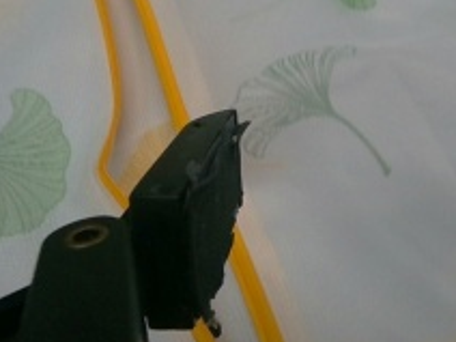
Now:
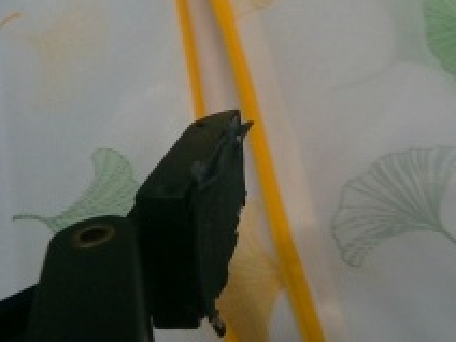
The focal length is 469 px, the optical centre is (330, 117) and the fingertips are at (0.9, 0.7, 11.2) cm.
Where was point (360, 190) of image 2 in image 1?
[255, 86]
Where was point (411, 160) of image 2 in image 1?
[300, 58]
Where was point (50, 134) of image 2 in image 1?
out of view
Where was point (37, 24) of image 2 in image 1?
out of view
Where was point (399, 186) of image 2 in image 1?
[289, 78]
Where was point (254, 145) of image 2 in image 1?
[163, 79]
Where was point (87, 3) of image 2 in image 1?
out of view
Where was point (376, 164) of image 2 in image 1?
[269, 66]
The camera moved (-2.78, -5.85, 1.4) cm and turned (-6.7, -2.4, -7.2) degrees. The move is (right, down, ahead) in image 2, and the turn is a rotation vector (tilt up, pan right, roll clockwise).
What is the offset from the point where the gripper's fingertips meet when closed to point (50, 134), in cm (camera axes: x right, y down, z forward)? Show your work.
Match in image 1: out of view, so can't triangulate
Depth by eye ≈ 17.7 cm
Right of the camera = (x - centre x) · depth / focal length = (50 - 330) · 17.7 / 469 = -10.6 cm
Down from the camera = (y - centre y) · depth / focal length = (134 - 117) · 17.7 / 469 = 0.6 cm
Offset = (right, down, depth) - fingertips = (-10.6, 0.6, 17.7) - (0.9, 0.7, 11.2) = (-11.5, -0.1, 6.5) cm
Between the fingers? no
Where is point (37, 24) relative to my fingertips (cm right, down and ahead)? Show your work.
Match in image 1: out of view, so can't triangulate
Depth by eye ≈ 19.6 cm
Right of the camera = (x - centre x) · depth / focal length = (37 - 330) · 19.6 / 469 = -12.2 cm
Down from the camera = (y - centre y) · depth / focal length = (24 - 117) · 19.6 / 469 = -3.9 cm
Offset = (right, down, depth) - fingertips = (-12.2, -3.9, 19.6) - (0.9, 0.7, 11.2) = (-13.1, -4.6, 8.4) cm
Between the fingers? no
